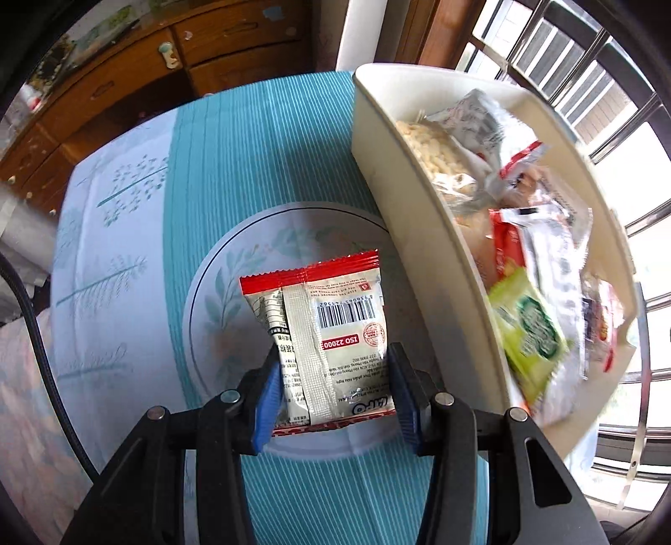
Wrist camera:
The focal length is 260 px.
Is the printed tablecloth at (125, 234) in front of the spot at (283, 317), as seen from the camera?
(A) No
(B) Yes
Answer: A
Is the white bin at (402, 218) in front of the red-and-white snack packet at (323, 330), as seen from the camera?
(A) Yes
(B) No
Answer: B
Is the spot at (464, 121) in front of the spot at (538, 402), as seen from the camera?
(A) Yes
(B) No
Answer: B
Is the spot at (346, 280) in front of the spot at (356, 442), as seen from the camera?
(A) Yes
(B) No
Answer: A
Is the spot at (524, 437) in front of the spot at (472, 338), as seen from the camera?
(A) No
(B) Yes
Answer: B
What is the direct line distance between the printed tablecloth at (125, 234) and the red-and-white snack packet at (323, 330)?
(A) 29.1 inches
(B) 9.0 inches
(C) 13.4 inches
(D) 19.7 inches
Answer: B
